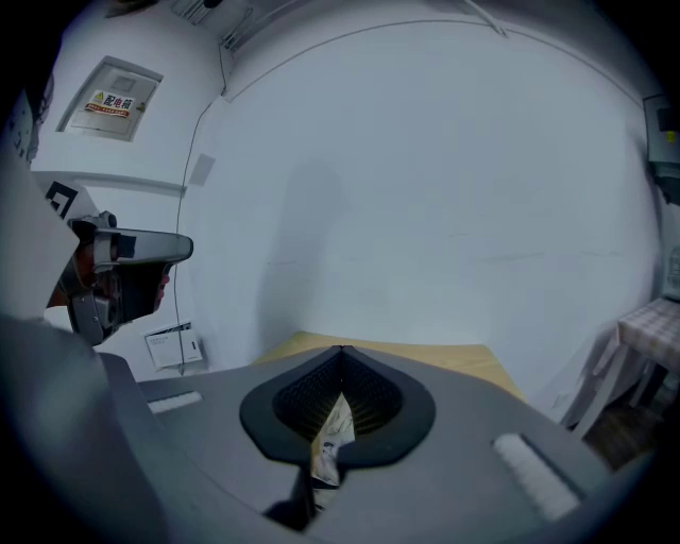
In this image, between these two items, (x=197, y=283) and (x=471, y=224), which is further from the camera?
(x=197, y=283)

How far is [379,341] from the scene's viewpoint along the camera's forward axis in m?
0.438

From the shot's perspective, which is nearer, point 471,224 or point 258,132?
point 471,224

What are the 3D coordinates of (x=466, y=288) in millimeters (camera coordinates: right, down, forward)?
(317, 51, 344)

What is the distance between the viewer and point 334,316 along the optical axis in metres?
0.489

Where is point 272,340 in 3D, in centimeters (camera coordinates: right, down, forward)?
(-28.9, 30.1, 60.5)

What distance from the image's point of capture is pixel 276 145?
1.691ft

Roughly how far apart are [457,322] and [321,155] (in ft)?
2.093

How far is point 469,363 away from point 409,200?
42.4 centimetres

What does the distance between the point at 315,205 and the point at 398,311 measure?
403 millimetres

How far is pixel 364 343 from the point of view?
436 mm

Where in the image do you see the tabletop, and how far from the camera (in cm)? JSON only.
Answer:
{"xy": [436, 359], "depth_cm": 31.8}

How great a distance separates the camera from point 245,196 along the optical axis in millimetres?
595

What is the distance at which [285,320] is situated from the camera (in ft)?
1.860

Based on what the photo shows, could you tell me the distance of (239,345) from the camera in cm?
70.8

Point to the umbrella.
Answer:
(332, 438)

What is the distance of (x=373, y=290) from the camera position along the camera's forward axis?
1.434 feet

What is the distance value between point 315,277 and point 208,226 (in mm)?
738

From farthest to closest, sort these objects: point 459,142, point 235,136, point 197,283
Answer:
point 197,283, point 235,136, point 459,142
